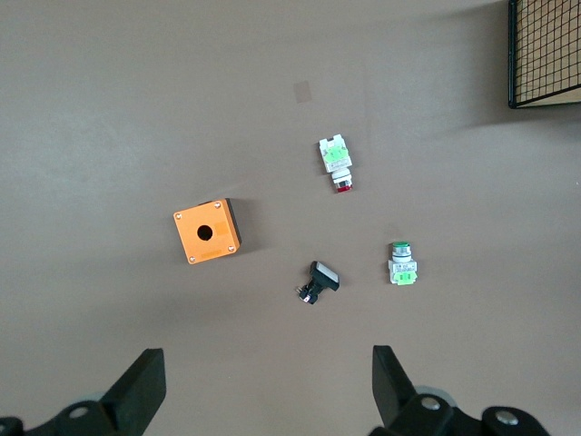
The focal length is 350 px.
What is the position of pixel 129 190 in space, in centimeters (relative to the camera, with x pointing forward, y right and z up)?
(54.7, -25.6, 4.9)

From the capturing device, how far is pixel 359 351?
1.928 feet

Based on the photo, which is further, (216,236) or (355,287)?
(355,287)

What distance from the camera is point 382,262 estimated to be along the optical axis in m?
0.567

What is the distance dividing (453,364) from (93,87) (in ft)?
2.386

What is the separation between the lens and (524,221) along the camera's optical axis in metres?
0.560

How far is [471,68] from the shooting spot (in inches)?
20.74

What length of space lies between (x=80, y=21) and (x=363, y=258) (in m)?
0.555

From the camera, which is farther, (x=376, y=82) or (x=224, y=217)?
(x=376, y=82)

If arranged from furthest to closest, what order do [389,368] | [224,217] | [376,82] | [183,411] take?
[183,411] → [376,82] → [224,217] → [389,368]

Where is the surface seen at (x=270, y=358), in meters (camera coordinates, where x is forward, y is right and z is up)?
(0.588, -0.039, -0.228)

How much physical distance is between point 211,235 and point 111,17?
13.90 inches

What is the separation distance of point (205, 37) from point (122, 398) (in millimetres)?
526

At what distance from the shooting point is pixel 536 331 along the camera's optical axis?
0.586m

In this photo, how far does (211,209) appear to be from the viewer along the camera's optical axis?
49.0 centimetres

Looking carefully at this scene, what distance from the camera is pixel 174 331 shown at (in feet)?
1.900

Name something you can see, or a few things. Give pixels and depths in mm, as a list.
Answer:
- table (263,391): 596 mm

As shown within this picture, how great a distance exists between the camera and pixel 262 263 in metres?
0.565
